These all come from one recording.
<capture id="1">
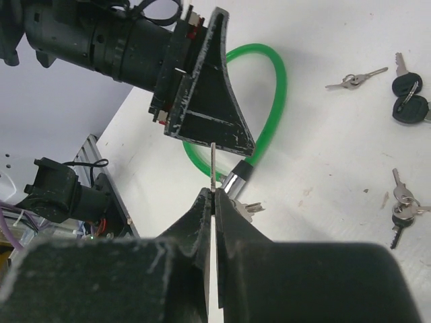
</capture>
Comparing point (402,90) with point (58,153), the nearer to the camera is point (402,90).
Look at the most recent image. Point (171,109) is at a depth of 20.3 cm.
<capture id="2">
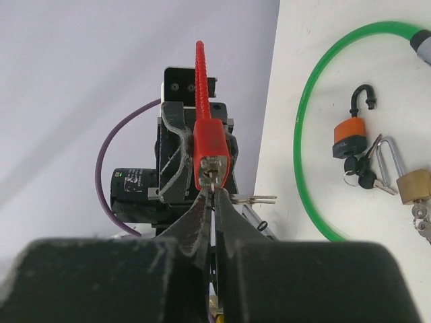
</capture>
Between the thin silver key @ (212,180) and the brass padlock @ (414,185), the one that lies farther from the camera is the brass padlock.
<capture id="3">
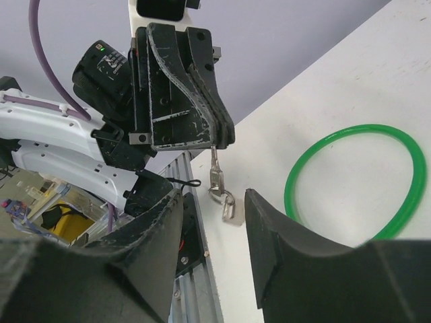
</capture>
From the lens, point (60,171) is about 42.6 cm away.
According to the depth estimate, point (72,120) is 34.7 cm from the camera.
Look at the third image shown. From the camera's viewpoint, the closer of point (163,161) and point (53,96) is point (53,96).
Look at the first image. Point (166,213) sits 38.7 cm from the camera.
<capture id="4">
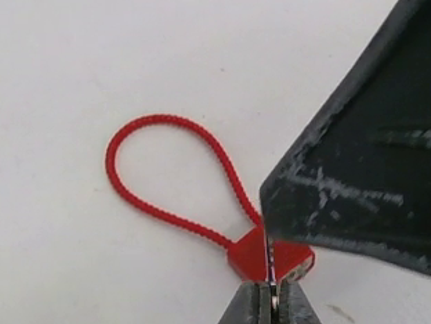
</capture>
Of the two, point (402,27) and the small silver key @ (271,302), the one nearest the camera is point (402,27).
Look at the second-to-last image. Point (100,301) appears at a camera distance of 4.8 cm.
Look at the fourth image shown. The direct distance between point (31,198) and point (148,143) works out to 7.2 cm.
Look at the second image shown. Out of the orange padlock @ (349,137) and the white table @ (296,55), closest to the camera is the orange padlock.
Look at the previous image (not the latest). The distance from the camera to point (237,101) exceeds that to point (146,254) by 68.1 cm.
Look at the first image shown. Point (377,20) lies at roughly 28.5 cm from the camera.
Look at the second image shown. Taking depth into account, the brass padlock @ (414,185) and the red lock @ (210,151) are 21.4 cm apart.
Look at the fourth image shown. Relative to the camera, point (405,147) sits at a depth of 9.1 cm.
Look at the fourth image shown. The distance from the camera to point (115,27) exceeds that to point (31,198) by 7.1 cm.
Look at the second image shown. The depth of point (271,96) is 63.9 cm.
